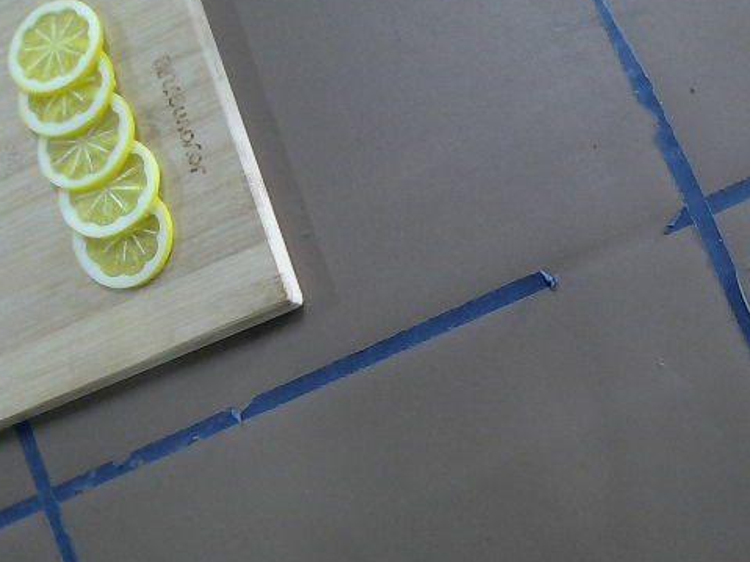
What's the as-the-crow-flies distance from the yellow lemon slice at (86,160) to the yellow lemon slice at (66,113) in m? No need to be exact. 0.03
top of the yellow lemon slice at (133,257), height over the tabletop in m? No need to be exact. 0.02
